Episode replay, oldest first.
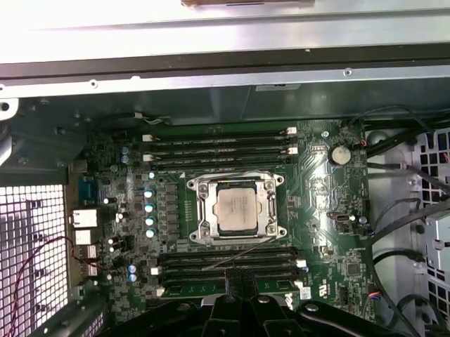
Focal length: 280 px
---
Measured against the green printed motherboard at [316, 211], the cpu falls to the left in the image.
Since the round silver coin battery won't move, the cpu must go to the right in the image to meet it.
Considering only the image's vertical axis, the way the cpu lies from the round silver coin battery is down.
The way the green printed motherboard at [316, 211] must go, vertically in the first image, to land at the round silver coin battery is up.
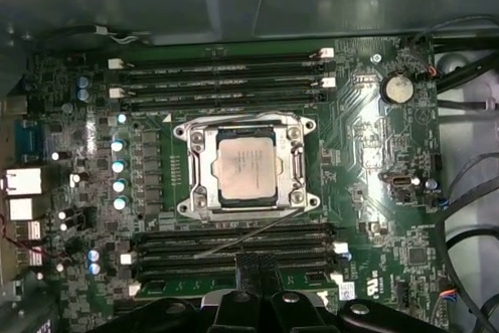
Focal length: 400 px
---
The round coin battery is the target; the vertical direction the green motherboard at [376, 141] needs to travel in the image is up.
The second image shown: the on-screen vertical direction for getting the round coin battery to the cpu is down
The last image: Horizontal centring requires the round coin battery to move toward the left.
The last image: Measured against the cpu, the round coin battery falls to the right in the image.
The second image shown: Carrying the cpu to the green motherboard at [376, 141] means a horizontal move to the right in the frame.
